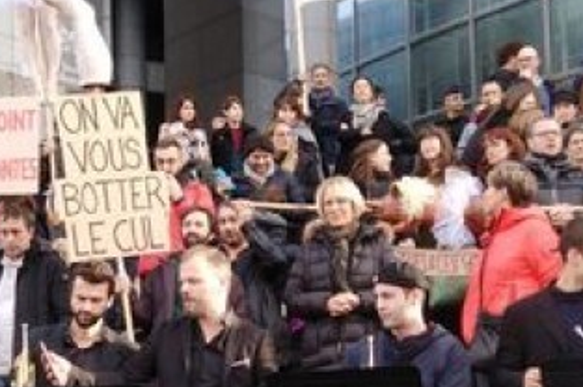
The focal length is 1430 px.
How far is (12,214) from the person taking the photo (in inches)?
385

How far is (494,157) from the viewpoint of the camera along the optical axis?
1042cm

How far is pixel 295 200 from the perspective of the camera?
11500mm

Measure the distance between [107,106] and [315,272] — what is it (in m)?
1.87

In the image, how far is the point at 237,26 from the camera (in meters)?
25.9

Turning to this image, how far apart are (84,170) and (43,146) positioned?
337 cm

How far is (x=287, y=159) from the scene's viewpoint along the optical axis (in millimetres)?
12217

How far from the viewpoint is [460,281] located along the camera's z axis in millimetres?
9424

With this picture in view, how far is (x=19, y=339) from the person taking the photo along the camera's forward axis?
962cm

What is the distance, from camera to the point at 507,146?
10.5 metres

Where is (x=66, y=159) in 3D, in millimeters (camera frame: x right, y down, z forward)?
(-1512, -231, 9546)

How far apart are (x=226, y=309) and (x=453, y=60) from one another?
59.6 ft

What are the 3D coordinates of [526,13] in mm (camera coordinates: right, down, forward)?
(3881, -2973, 23839)

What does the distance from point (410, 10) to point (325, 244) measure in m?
18.0

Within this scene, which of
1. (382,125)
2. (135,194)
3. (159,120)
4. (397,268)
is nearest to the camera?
(397,268)

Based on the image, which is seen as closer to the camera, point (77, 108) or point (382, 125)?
point (77, 108)

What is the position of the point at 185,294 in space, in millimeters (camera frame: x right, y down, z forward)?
(-562, 538, 7539)

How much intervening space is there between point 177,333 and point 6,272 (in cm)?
254

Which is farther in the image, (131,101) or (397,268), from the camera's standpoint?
(131,101)

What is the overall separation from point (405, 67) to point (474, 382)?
1805cm

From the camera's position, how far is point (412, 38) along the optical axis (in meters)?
26.5

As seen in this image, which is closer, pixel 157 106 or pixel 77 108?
pixel 77 108

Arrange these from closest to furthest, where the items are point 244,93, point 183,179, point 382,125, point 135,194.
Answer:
1. point 135,194
2. point 183,179
3. point 382,125
4. point 244,93
